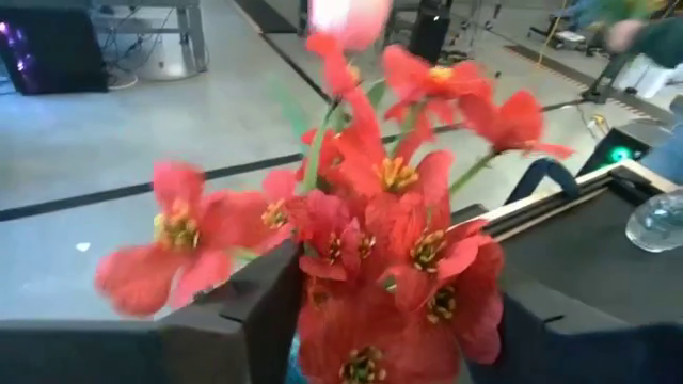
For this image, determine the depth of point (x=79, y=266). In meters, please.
1.30
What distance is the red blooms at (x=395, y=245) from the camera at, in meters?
0.09
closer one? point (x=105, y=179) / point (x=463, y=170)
point (x=105, y=179)
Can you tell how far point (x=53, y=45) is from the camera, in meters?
1.97
